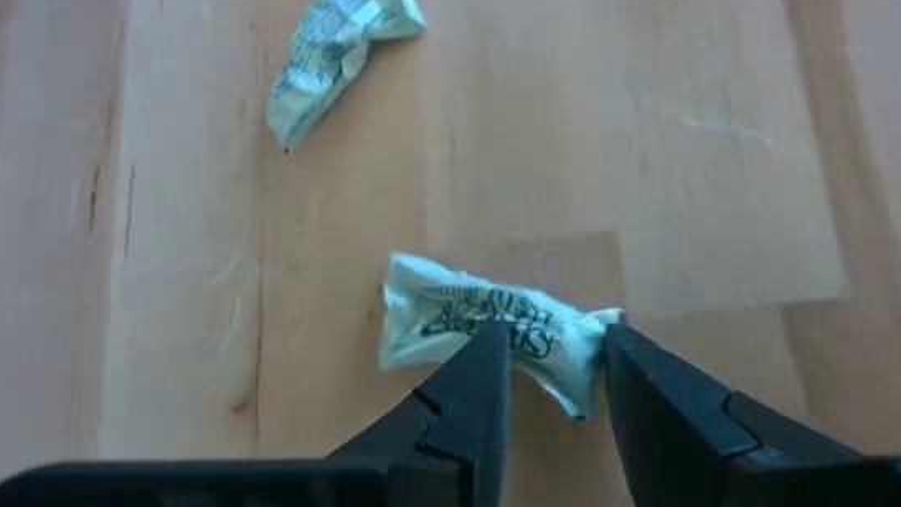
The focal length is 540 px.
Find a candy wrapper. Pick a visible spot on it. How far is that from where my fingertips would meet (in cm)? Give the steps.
Where the fingertips would meet: pixel (568, 352), depth ≈ 10.9 cm
Candy wrapper: pixel (363, 10), depth ≈ 13.3 cm
Ahead = object depth - fingertip depth = 13.3 - 10.9 = 2.4 cm
Right of the fingertips ≈ -4.8 cm
Down from the fingertips ≈ -8.0 cm
Straight-line distance = sqrt(ahead^2 + right^2 + down^2) = sqrt(2.4^2 + (-4.8)^2 + (-8.0)^2) = 9.6 cm
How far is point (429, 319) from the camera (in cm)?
11.5
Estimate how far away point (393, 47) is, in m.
0.138
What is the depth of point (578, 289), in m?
0.116
